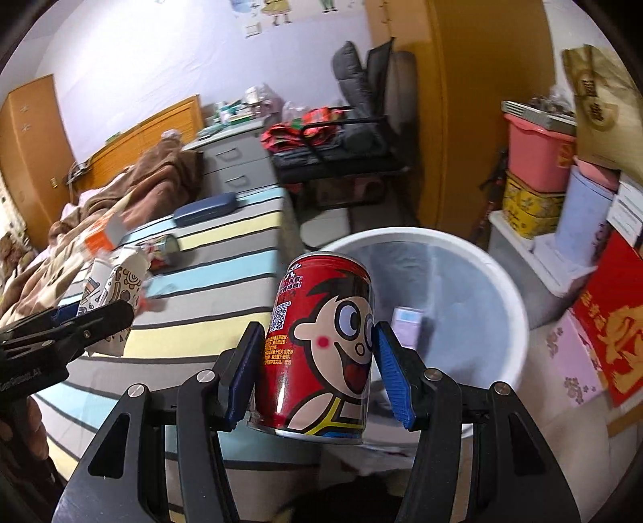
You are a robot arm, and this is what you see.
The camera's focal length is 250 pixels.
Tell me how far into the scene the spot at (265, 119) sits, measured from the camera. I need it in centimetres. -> 92.0 centimetres
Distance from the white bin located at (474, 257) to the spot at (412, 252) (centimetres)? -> 8.0 centimetres
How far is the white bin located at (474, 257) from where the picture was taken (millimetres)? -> 230 millimetres
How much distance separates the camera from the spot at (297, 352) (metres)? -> 0.088 metres
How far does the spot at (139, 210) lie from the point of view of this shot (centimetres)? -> 72.1 centimetres
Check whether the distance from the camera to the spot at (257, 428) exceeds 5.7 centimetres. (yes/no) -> Yes
